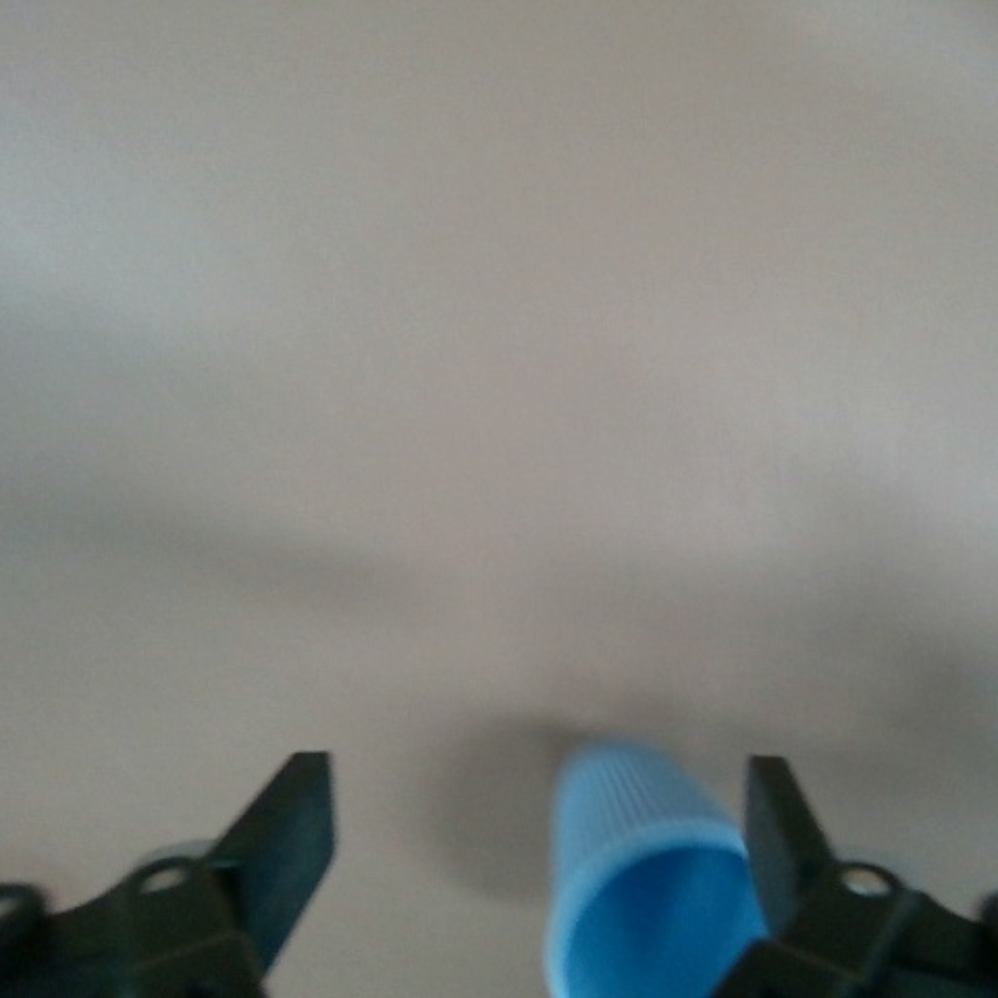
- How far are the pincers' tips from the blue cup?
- 112 mm
